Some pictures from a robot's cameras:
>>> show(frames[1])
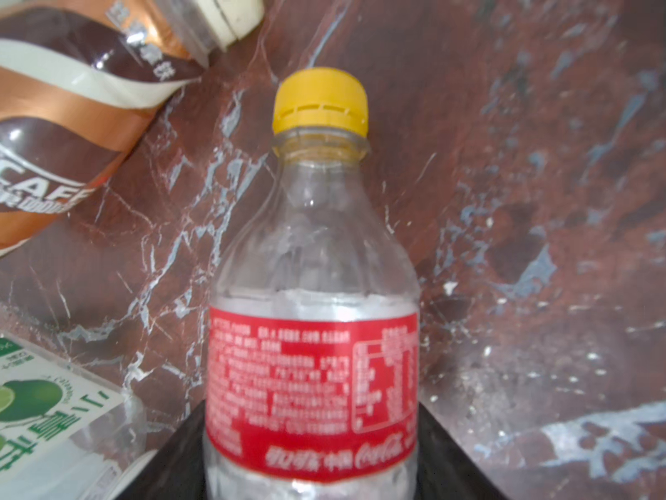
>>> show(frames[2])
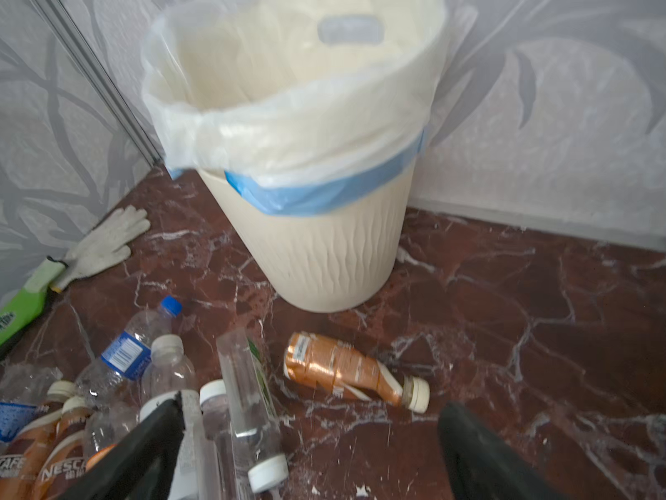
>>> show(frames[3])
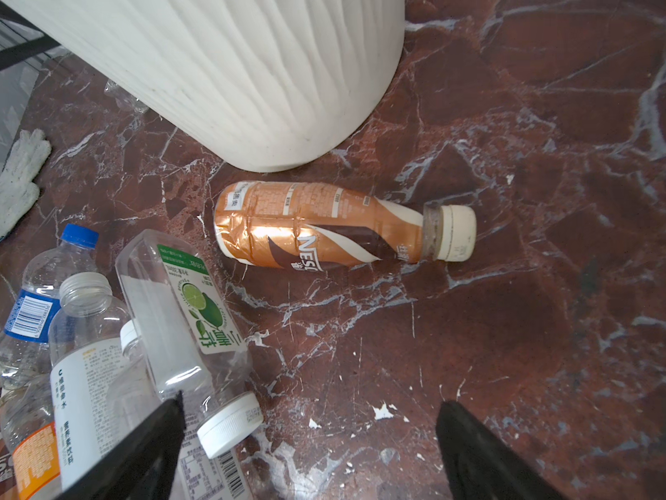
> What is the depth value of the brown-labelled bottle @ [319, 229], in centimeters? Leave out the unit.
17.0
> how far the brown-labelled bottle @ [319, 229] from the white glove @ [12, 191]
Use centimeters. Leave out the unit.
56.1
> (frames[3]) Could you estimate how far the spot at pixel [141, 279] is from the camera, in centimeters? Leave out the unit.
19.4
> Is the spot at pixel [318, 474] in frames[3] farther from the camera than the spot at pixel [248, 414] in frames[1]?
Yep
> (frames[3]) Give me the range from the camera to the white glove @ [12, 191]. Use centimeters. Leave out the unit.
40.2
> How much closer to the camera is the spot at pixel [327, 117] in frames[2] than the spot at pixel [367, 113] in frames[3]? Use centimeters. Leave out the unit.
6.6
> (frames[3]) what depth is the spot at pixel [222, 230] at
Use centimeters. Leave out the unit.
18.4
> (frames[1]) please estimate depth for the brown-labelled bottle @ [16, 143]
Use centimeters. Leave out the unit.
7.3
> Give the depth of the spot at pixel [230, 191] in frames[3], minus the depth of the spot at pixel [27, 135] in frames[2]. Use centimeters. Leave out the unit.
-32.7
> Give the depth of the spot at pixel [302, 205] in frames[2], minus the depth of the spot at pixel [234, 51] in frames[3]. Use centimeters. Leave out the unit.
6.3
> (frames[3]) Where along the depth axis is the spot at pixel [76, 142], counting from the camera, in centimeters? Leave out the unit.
38.7
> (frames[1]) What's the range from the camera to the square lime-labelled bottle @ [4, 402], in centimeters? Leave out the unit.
11.2
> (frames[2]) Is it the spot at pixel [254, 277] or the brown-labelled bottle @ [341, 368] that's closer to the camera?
brown-labelled bottle @ [341, 368]
